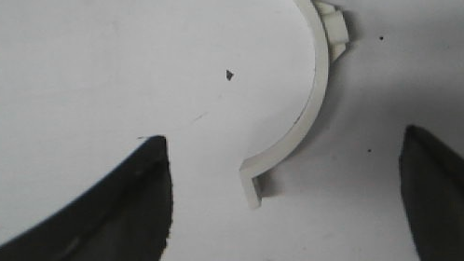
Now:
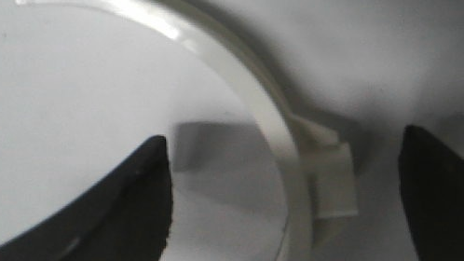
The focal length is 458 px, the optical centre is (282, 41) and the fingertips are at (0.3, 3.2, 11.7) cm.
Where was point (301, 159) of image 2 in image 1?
[319, 20]
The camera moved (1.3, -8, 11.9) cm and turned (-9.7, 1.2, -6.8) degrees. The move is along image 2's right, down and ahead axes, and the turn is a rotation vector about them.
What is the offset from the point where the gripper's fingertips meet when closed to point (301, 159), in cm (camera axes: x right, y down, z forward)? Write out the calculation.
In image 1: (319, 20)
Lens distortion: small
Without the rotation = (319, 20) rotated by (9.7, -1.2, 6.8) degrees = (317, -55)
Disparity in y = -55 - 159 = -214 px
Pixels from centre = -55 - 41 = -96 px
Depth = (focal length × move down - pixels from centre × move ahead) / disparity = (458 × (-8) - (-96) × 11.9) / (-214) = (-3664 - (-1142.4)) / (-214) = -2521.6 / (-214) = 11.8 cm
Right of the camera = (x - centre x) × depth / focal length = (301 - 282) × 11.8 / 458 = 0.5 cm
Down from the camera = (y - centre y) × depth / focal length = (159 - 41) × 11.8 / 458 = 3.0 cm
Offset = (right, down, depth) - fingertips = (0.5, 3.0, 11.8) - (0.3, 3.2, 11.7) = (0.2, -0.2, 0.1) cm
Between the fingers? yes
